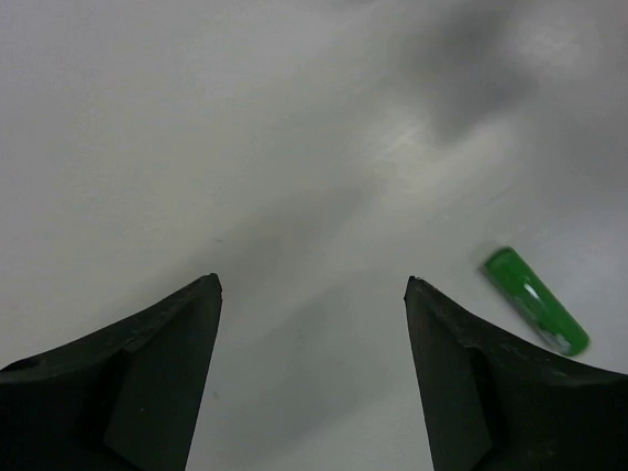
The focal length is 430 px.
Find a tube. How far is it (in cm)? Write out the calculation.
Location: (536, 303)
Opposite edges: (492, 254), (580, 354)
Size in pixels = √((580 − 492)² + (354 − 254)²) = 133 px
True size ≈ 7.1 cm
Depth = focal length × true size ÷ size in pixels = 430 × 7.1 ÷ 133 = 23.0 cm
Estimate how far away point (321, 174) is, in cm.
24.3
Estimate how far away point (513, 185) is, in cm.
23.8
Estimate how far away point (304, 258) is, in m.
0.248
